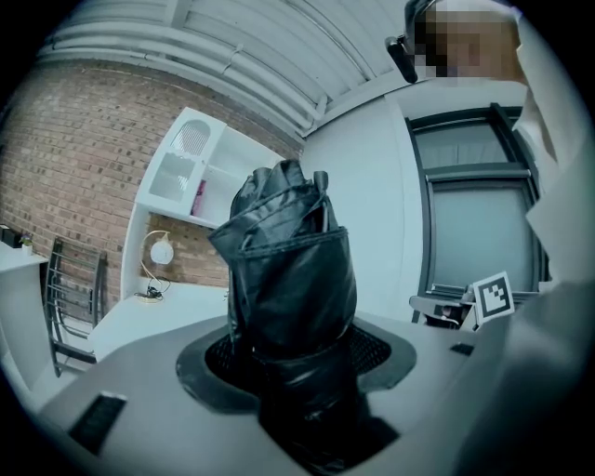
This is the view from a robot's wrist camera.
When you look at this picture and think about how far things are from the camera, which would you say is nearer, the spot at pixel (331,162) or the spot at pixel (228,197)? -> The spot at pixel (228,197)
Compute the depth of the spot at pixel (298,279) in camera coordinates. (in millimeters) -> 67 millimeters
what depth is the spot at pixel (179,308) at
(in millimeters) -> 605 millimeters
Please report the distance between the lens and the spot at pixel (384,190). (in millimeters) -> 786 millimeters
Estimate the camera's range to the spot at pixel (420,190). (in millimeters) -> 610 millimeters
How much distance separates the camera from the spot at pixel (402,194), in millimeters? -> 694 millimeters
